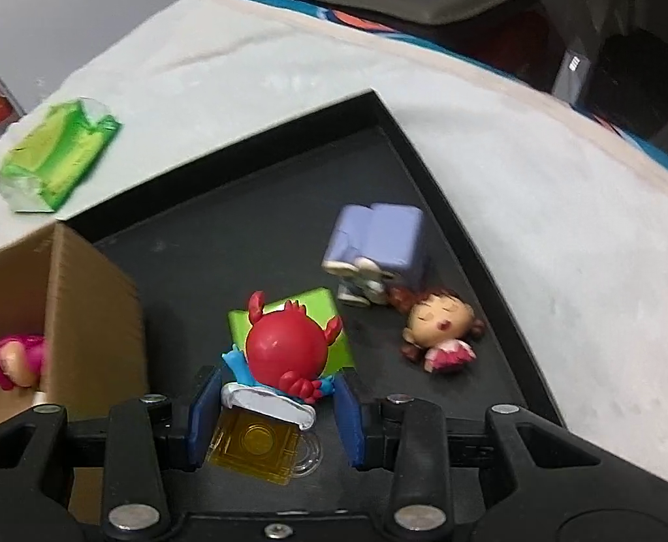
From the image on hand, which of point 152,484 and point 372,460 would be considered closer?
point 152,484

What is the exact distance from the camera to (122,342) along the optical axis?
0.239 meters

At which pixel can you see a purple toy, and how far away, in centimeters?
(379, 248), 23.9 centimeters

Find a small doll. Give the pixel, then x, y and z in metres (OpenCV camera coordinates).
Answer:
[441,332], at (0.051, 0.029, 0.223)

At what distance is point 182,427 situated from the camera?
3.55 inches

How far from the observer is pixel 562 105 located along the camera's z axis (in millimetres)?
307

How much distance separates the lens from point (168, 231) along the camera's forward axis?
0.337 meters

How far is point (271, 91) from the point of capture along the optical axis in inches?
16.56

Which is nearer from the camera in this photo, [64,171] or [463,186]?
[463,186]

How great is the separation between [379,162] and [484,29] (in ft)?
1.020

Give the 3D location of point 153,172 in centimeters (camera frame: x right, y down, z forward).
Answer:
(-15.8, -8.8, 40.3)

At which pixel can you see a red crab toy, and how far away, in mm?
(288, 352), 127 mm

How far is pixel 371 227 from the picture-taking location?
0.248 meters

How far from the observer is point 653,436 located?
18.9 cm

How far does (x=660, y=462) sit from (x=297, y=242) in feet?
0.805

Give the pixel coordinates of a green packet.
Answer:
[56, 153]

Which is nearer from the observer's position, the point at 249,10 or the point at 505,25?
the point at 249,10

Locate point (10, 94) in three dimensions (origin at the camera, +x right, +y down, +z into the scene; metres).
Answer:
(-1.034, -0.575, 1.243)

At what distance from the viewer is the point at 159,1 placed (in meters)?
1.365

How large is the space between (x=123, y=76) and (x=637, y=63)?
0.720 metres

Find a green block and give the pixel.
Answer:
(330, 306)

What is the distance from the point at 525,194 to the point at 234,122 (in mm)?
257
